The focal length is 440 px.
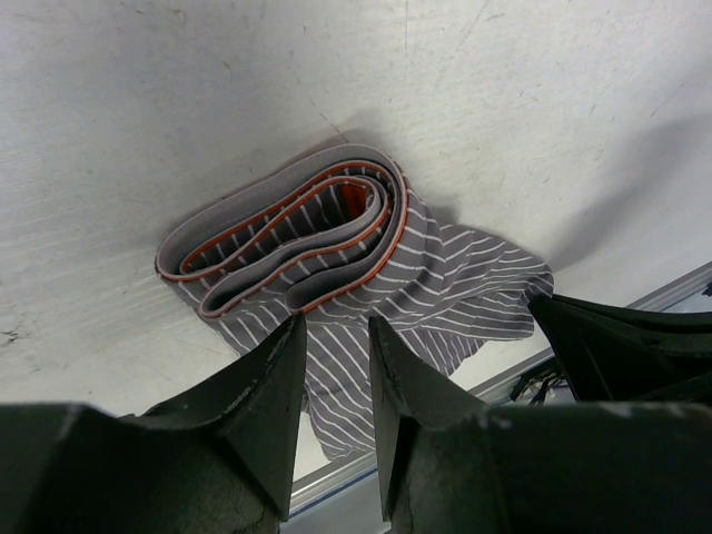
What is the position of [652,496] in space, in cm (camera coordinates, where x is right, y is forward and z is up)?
(2.0, 2.9, -1.5)

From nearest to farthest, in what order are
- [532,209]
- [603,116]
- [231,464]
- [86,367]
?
[231,464], [86,367], [603,116], [532,209]

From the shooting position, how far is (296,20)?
0.12 metres

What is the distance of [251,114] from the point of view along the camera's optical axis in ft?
0.42

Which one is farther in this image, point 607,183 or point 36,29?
point 607,183

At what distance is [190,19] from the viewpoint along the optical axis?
103 millimetres

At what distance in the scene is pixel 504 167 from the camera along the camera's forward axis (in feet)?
0.67

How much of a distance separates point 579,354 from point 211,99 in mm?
261

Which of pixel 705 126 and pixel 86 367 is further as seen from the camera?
pixel 705 126

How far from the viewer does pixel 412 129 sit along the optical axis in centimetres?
16.1

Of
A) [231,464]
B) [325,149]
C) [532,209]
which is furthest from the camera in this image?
[532,209]

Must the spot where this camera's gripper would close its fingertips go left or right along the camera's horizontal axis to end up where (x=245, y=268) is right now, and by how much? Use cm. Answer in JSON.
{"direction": "left", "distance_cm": 3.0}

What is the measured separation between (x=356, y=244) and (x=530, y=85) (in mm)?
99

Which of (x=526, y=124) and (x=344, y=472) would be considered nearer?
(x=526, y=124)

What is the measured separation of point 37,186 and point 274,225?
0.212 feet

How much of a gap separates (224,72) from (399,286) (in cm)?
9.6

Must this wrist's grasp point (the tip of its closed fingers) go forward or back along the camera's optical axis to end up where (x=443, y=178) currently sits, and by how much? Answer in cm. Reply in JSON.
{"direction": "forward", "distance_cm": 4.0}

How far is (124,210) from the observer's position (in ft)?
0.43

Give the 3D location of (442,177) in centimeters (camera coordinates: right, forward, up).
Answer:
(3.8, 18.8, 4.1)

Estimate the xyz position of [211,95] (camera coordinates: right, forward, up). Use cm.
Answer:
(-3.9, 11.8, 4.8)

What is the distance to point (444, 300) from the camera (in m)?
0.25

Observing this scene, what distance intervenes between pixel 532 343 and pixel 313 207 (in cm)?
35.4

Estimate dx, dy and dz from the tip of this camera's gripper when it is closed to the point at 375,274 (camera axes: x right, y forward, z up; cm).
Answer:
(1.3, 0.5, 1.6)

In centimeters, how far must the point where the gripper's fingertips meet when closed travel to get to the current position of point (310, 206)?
4.0

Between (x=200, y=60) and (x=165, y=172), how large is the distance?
0.03m

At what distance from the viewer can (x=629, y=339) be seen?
24.9 centimetres

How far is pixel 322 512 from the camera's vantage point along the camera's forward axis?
0.51m
